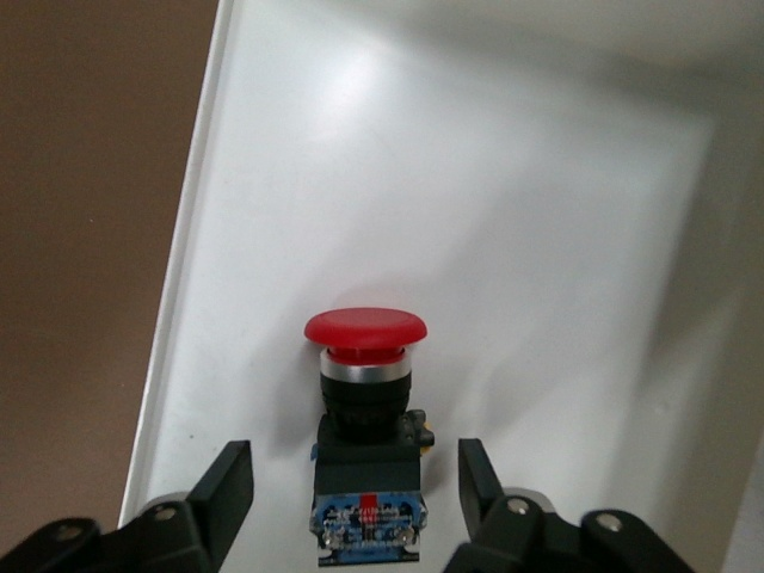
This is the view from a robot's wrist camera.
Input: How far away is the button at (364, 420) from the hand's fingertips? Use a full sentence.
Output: The separation between the fingertips and the button at (364, 420) measures 2.9 cm.
